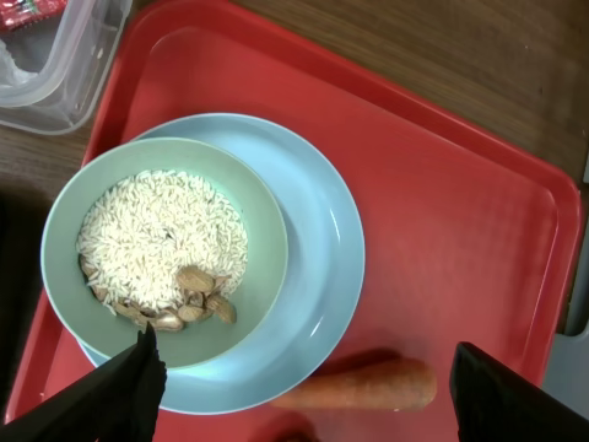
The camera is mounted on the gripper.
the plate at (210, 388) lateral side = left
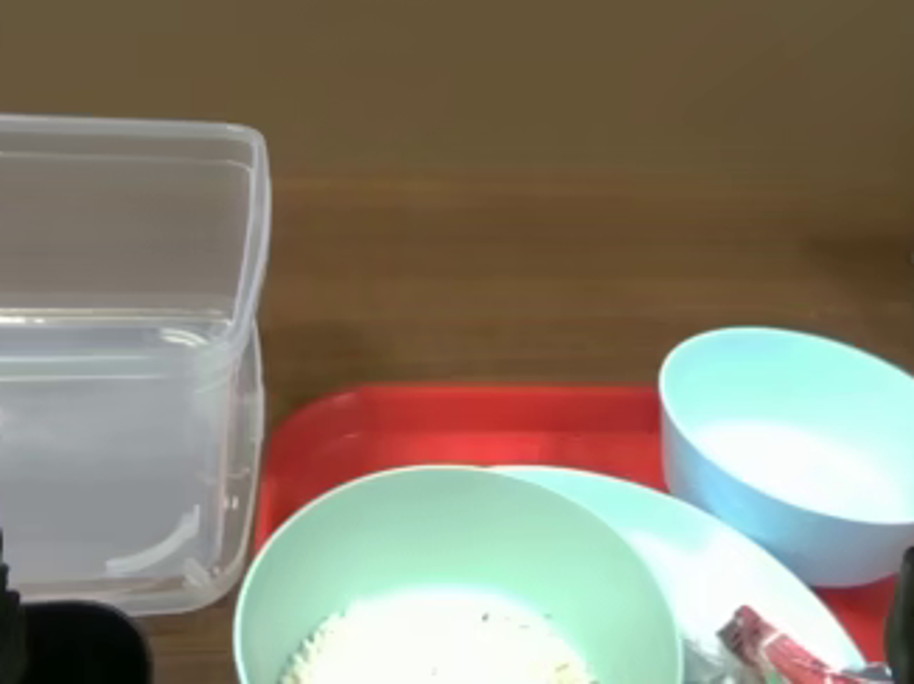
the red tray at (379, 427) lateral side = left
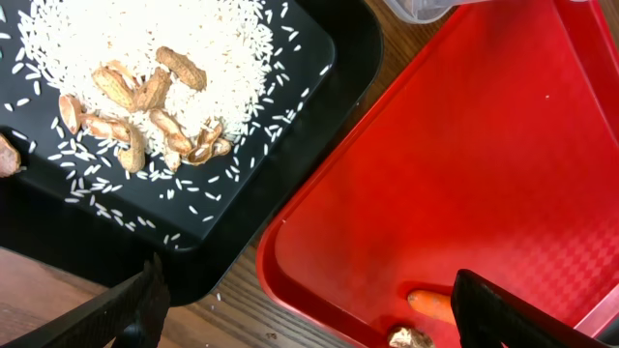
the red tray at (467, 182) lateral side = right
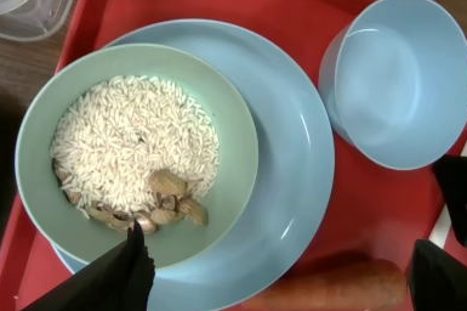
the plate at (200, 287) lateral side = left
